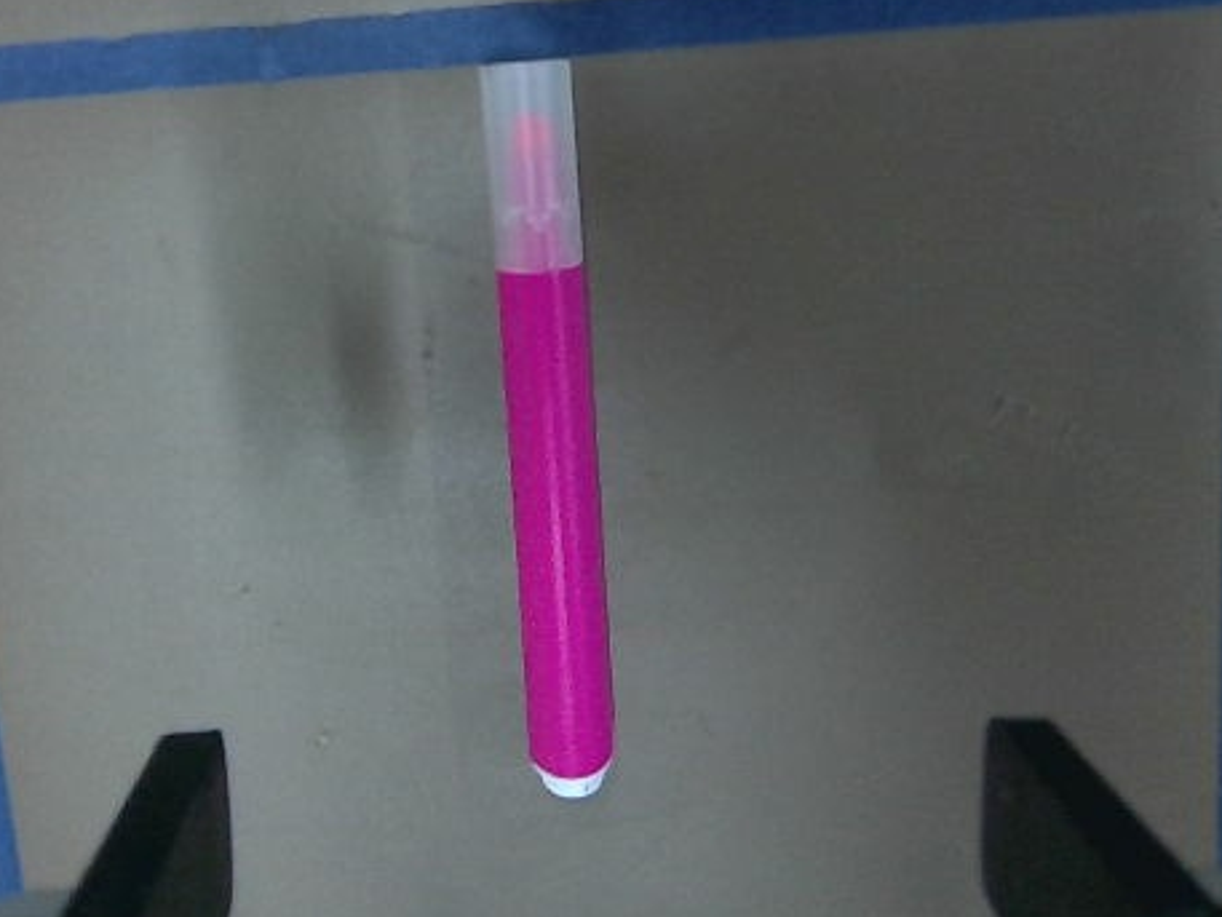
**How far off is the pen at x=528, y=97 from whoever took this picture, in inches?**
8.4 inches or so.

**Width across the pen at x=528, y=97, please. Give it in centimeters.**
Approximately 1.5 centimeters.

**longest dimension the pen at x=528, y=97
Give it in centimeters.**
around 13.4 centimeters

